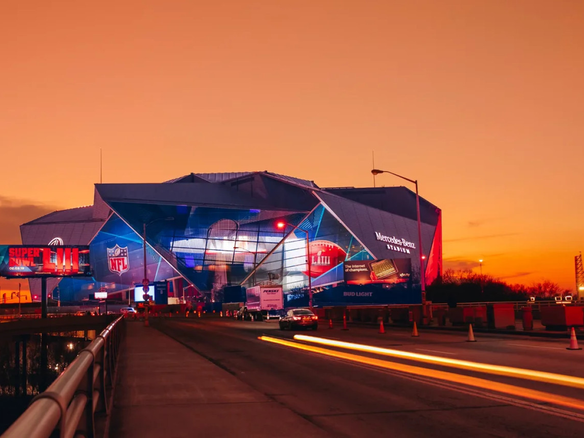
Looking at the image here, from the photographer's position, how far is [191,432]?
927cm

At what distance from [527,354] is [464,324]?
751 inches

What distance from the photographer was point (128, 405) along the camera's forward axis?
39.0 feet

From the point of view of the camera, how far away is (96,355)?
8.09 meters

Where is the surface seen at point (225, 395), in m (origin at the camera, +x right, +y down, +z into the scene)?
(-1.32, 3.50, 12.95)

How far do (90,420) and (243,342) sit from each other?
24.2m

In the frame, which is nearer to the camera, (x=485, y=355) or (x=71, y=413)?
(x=71, y=413)

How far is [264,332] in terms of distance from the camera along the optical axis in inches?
1558

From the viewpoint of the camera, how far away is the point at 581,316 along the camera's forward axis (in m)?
30.9

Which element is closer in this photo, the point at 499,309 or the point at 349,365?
the point at 349,365

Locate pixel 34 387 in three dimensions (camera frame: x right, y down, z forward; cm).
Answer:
(-2530, 1659, 6353)

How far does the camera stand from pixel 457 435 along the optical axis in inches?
346

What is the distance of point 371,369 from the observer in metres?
16.9

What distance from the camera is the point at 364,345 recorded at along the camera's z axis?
24752mm

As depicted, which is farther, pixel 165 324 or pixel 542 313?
pixel 165 324

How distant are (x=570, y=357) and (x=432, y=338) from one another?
11141 millimetres

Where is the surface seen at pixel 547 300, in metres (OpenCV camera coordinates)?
(30.05, 9.55, 77.42)

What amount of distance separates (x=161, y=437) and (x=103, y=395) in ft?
3.45

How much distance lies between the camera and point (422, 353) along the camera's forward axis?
2103 centimetres

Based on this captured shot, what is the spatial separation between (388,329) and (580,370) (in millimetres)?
24928

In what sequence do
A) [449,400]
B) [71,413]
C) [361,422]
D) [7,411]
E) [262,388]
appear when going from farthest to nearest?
[7,411] → [262,388] → [449,400] → [361,422] → [71,413]

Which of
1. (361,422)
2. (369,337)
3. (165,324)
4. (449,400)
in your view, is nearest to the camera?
(361,422)

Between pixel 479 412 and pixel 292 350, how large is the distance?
14053 millimetres
